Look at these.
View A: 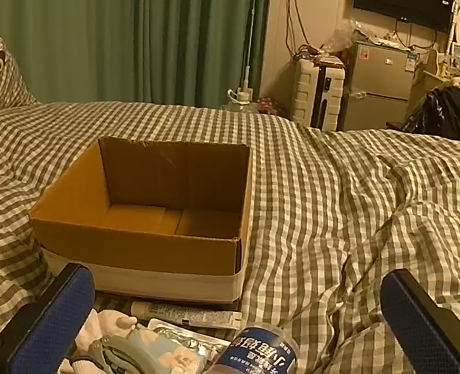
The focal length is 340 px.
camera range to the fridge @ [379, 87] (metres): 1.88
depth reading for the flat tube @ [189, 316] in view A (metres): 0.34
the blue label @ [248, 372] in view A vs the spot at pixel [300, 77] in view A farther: spot at pixel [300, 77] in view A
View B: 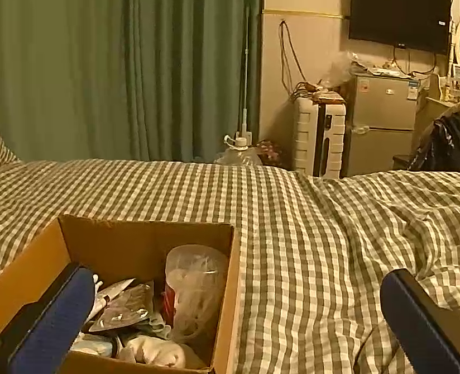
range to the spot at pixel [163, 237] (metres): 0.37
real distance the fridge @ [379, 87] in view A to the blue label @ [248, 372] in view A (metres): 2.00
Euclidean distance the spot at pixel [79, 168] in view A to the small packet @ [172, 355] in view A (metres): 0.26
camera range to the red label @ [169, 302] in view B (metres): 0.33
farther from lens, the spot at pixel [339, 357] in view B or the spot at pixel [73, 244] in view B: spot at pixel [73, 244] in view B
